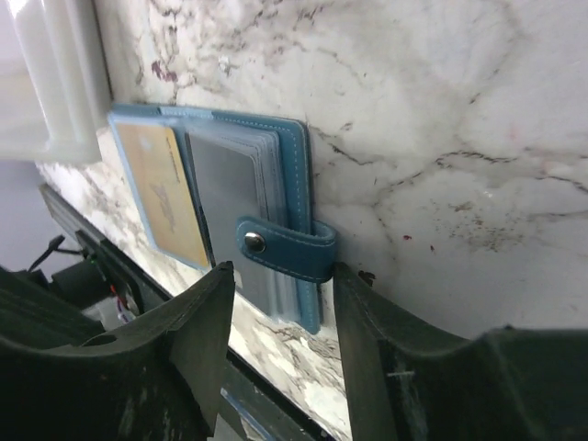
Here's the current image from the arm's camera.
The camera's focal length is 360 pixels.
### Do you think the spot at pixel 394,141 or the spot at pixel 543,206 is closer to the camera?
The spot at pixel 543,206.

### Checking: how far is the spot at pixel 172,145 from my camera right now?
18.4 centimeters.

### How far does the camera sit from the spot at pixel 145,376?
6.3 centimeters.

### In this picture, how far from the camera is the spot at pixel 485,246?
10.2 centimeters.

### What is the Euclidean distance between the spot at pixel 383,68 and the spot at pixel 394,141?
2.1 centimeters.

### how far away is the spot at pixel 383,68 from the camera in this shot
10.1 centimeters.

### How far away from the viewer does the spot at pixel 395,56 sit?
9.8 centimeters.

